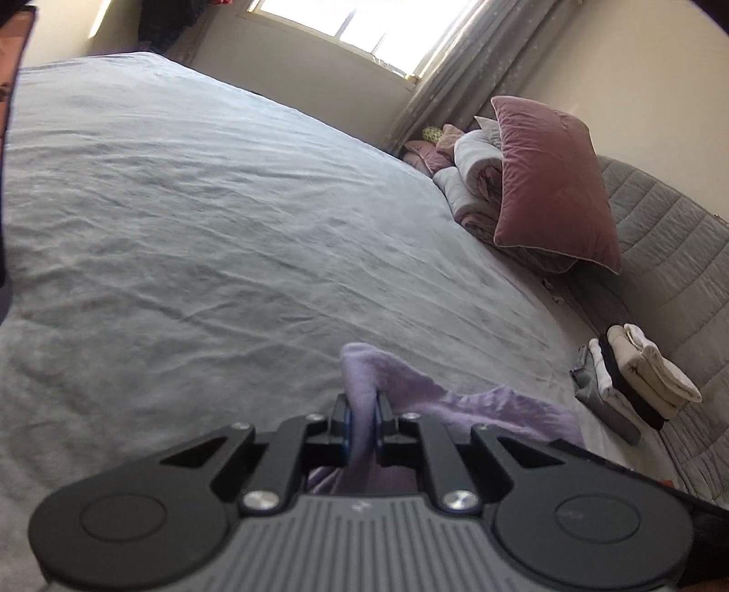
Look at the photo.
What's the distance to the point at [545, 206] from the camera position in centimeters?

The camera is 81.4 centimeters from the point at [545, 206].

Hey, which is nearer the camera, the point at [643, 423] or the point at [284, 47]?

That's the point at [643, 423].

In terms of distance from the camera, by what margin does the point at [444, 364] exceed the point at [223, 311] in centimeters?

By about 10.9 centimeters.

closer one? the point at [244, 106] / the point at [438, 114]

I'd say the point at [244, 106].

